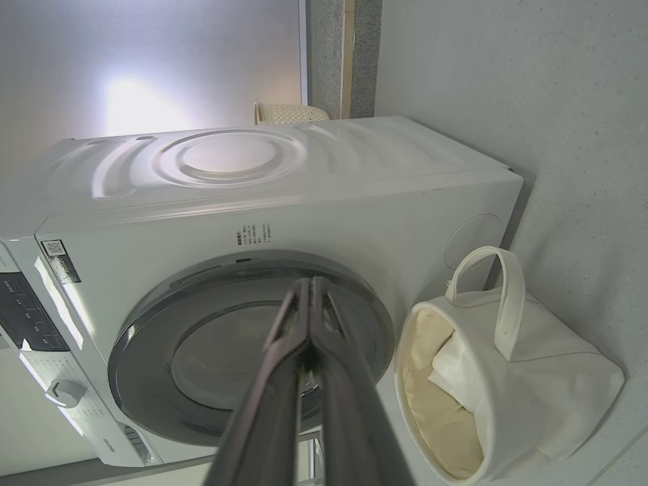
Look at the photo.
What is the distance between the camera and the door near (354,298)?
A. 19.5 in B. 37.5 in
A. 19.5 in
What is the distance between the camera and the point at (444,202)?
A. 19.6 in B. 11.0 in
A. 19.6 in
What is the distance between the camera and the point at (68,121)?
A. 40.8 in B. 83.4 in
A. 40.8 in
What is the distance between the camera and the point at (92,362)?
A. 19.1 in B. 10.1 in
A. 19.1 in
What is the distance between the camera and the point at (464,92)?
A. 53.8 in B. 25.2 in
B. 25.2 in
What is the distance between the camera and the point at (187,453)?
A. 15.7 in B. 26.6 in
B. 26.6 in
